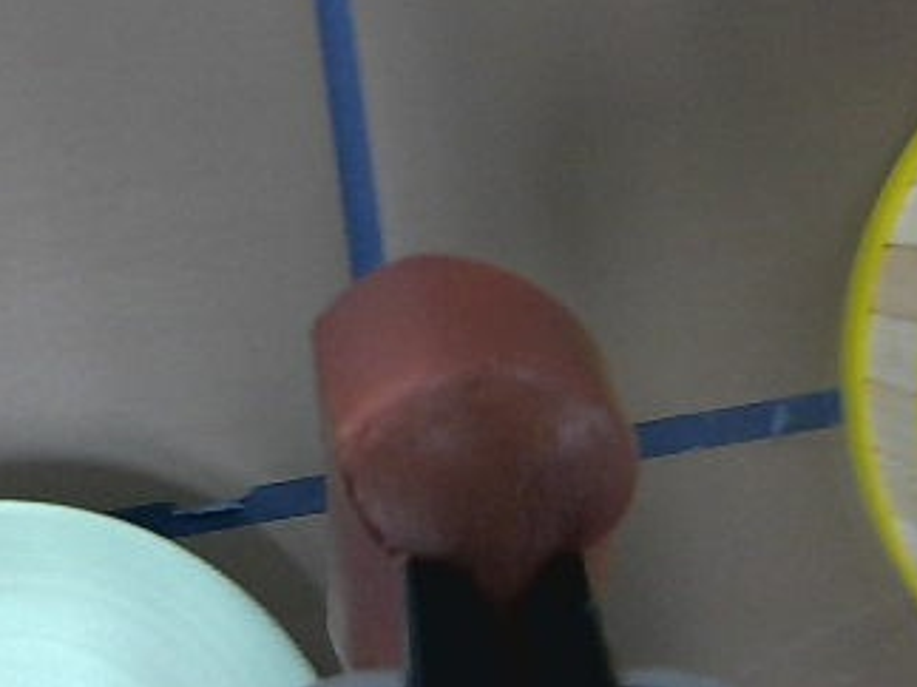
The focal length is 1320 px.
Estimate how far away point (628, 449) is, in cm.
15.3
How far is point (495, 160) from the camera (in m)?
0.371
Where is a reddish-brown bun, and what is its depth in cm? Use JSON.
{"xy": [472, 415], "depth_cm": 14.6}
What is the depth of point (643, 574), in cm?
36.6
